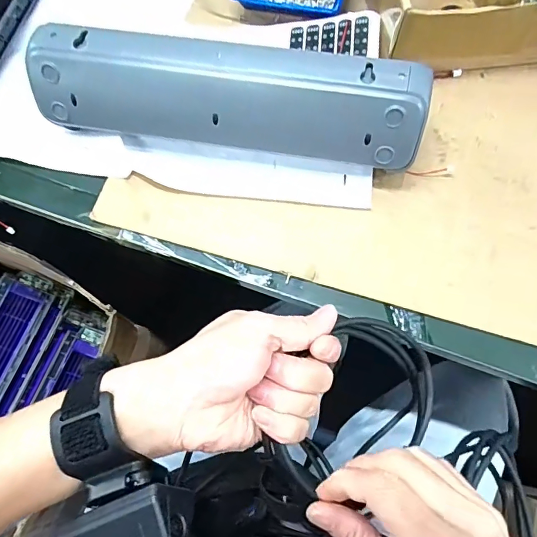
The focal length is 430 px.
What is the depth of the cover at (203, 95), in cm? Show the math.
Opposite edges: (25, 65), (427, 119)
Physical span ≈ 32.1 cm
Apparent span = √((427 - 25)² + (119 - 65)²) = 406 px
Distance = focal length × physical span / apparent span = 430 × 32.1 / 406 = 34.0 cm
